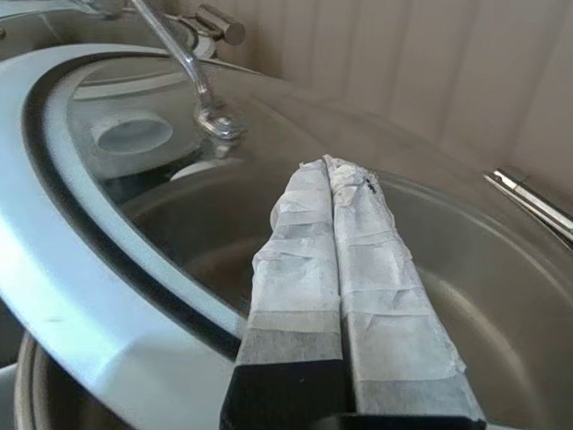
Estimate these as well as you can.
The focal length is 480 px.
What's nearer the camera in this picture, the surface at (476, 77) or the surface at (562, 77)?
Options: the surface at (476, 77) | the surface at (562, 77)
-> the surface at (562, 77)
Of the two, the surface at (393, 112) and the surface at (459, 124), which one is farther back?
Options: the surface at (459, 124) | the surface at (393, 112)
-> the surface at (393, 112)
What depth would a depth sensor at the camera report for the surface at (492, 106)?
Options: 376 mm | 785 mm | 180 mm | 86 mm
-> 376 mm
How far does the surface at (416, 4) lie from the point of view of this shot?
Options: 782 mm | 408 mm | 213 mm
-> 408 mm
